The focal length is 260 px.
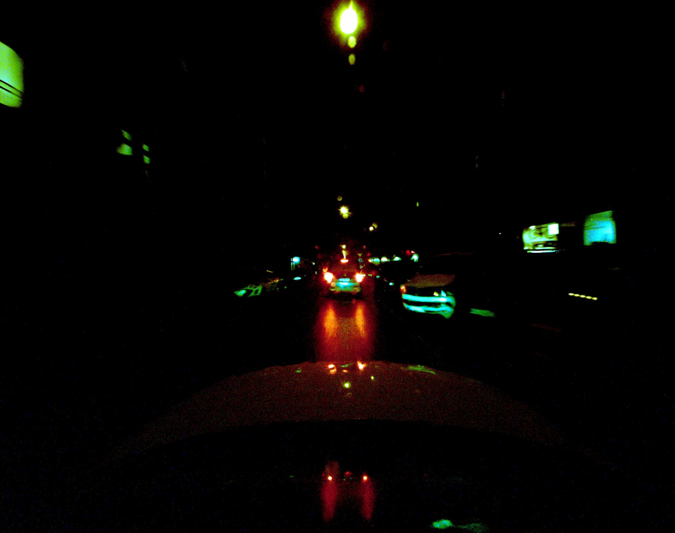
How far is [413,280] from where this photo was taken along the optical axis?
7.48 metres

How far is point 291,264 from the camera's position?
38.2 metres

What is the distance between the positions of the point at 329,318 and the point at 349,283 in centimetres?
545

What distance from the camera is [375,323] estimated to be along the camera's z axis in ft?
22.4

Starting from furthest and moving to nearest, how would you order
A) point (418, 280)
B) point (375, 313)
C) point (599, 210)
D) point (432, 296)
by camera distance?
point (599, 210) → point (375, 313) → point (418, 280) → point (432, 296)

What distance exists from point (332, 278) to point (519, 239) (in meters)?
13.4

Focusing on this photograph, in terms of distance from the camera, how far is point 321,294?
48.6 feet

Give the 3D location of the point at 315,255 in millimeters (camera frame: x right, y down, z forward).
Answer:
(-6144, -3028, 72529)

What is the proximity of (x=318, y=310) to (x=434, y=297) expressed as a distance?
4163mm

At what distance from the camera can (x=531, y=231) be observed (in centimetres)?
1663

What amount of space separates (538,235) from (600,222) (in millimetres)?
4049

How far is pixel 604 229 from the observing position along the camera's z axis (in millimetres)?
12463

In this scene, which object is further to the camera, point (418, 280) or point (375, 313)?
point (375, 313)

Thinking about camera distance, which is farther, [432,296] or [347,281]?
[347,281]

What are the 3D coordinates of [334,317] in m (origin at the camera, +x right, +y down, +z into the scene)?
(-0.09, 1.56, 7.96)

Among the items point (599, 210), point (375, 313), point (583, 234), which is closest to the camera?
point (375, 313)

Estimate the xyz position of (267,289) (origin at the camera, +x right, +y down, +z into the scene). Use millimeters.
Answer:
(-3604, 1196, 13236)

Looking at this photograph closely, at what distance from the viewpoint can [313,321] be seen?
7510 mm

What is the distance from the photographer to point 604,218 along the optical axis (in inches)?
491

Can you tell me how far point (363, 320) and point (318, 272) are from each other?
109ft

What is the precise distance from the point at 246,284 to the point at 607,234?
1787cm

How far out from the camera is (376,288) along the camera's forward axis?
17.7 metres
